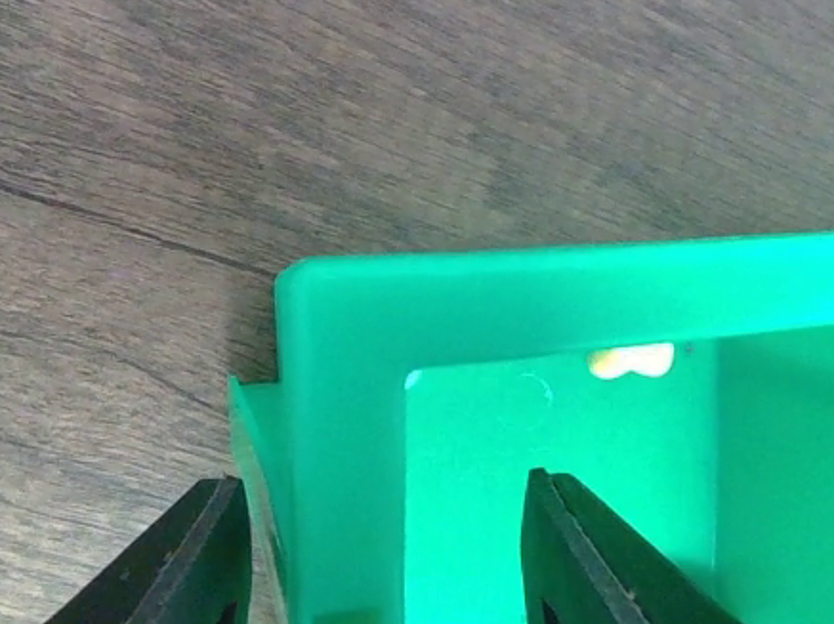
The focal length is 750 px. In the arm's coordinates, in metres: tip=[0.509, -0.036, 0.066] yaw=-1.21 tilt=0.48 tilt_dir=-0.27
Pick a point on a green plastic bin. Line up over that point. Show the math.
Green plastic bin: at (802, 464)
Spot straight below the gripper: (308, 411)
Gap right in the image ≈ 0.097 m
Gap up in the image ≈ -0.014 m
Image right, in the arm's axes = (cos(yaw), sin(yaw)) = (cos(-1.21), sin(-1.21)) = (0.353, -0.936)
Image up, in the arm's axes = (-sin(yaw), cos(yaw)) = (0.936, 0.353)
Move = gap right * image right + gap up * image up = 0.097 * (0.353, -0.936) + (-0.014) * (0.936, 0.353) = (0.021, -0.096) m
New position = tip + move = (0.509, -0.036) + (0.021, -0.096) = (0.530, -0.132) m
Distance to move = sqrt(0.021^2 + (-0.096)^2) = 0.098 m
Already lined up (within 0.02 m)? 0.098 >= 0.02, so no
